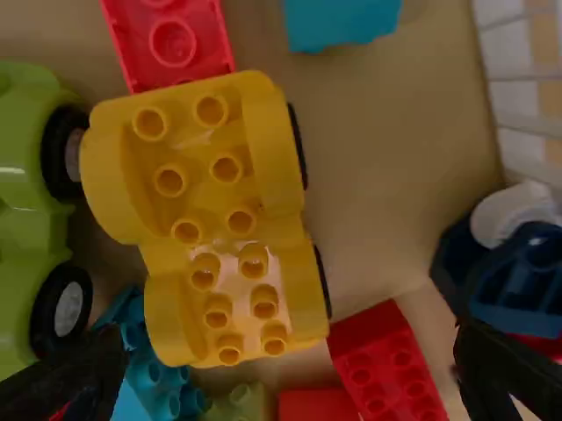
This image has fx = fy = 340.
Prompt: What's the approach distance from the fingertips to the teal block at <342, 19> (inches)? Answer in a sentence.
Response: In the gripper's forward direction, the gap from the tips to the teal block at <342, 19> measures 1.6 inches.

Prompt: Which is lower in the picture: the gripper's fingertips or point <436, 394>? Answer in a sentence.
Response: Point <436, 394> is lower in the picture.

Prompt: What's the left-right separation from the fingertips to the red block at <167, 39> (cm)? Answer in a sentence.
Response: For the fingers to line up with the red block at <167, 39>, the hand should shift 3.6 centimeters left.

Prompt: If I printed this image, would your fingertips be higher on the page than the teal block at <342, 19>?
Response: No.

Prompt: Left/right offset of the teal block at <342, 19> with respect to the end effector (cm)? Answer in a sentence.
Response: Lining my fingers up with the teal block at <342, 19> takes a sideways move of 1.5 centimeters right.

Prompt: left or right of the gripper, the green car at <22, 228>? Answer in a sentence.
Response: With respect to the fingers, the green car at <22, 228> is located on the left.

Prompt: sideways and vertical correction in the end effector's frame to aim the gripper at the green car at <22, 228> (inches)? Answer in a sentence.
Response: The sideways and vertical offset from the gripper's axis to the green car at <22, 228> is 3.0 inches left and 1.0 inches up.

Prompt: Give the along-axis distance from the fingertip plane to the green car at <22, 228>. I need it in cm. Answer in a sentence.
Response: To be level with the green car at <22, 228>, the gripper must still advance 1.5 centimeters.

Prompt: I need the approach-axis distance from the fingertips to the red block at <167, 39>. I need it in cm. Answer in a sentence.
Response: The along-axis distance from the fingertips to the red block at <167, 39> works out to 4.2 centimeters.

